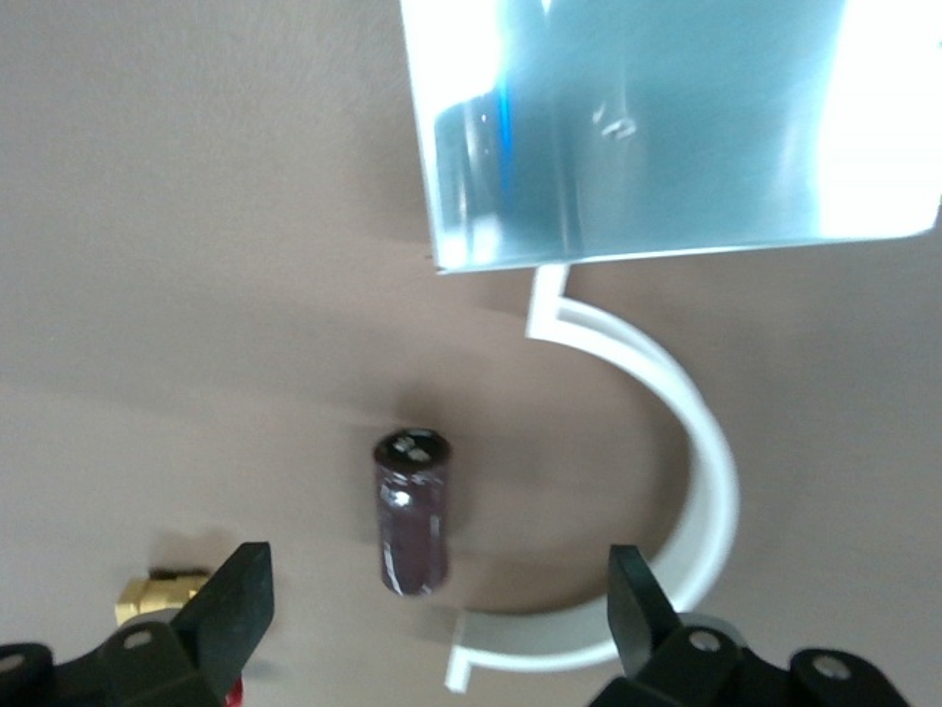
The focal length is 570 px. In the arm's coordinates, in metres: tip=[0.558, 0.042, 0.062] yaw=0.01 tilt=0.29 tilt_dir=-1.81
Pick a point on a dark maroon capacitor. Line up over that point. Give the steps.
Dark maroon capacitor: at (412, 507)
Going straight down, the gripper lands at: (462, 448)
Error right in the image ≈ -0.017 m
Error up in the image ≈ -0.013 m
Image right, in the arm's axes = (cos(yaw), sin(yaw)) = (cos(0.01), sin(0.01)) = (1.000, 0.010)
Image up, in the arm's axes = (-sin(yaw), cos(yaw)) = (-0.010, 1.000)
Move = error right · image right + error up · image up = -0.017 · (1.000, 0.010) + (-0.013) · (-0.010, 1.000) = (-0.017, -0.013) m
Target = tip + move = (0.558, 0.042) + (-0.017, -0.013) = (0.541, 0.029) m
Distance to move = √((-0.017)² + (-0.013)²) = 0.021 m
Lined up to begin with (within 0.02 m)? 0.021 ≥ 0.02, so no
